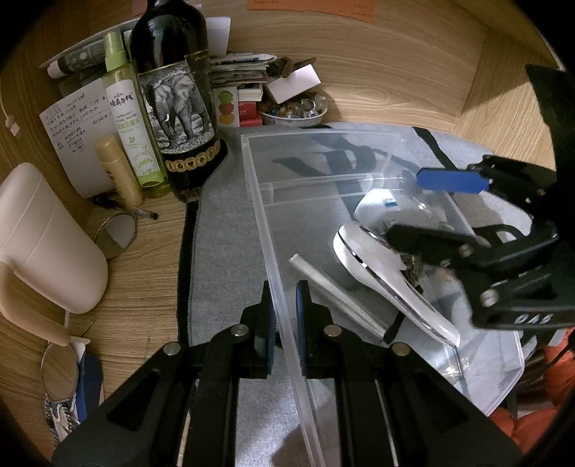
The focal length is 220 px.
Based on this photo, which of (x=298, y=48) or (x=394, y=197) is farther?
(x=298, y=48)

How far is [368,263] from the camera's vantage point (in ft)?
0.47

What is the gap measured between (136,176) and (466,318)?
39.9 centimetres

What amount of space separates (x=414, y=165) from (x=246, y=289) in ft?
0.62

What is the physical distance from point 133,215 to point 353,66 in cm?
41.6

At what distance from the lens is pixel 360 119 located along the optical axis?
38.8 centimetres

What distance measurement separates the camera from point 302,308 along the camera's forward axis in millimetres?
92

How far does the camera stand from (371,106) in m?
0.37

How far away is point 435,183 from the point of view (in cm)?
13.8

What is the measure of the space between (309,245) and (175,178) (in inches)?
5.98

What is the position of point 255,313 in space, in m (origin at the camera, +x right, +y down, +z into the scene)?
(-0.014, 0.035, 0.090)

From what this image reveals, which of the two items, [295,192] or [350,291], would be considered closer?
[350,291]

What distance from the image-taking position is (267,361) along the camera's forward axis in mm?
66

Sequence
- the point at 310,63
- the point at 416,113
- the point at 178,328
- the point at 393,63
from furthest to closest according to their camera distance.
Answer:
the point at 416,113 → the point at 393,63 → the point at 310,63 → the point at 178,328

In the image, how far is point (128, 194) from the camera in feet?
0.70

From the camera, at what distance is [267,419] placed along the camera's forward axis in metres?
0.11

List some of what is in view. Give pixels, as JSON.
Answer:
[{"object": "clear box", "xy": [323, 151]}]

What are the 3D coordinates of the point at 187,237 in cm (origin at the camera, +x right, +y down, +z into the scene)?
(-10.1, 0.5, 20.6)
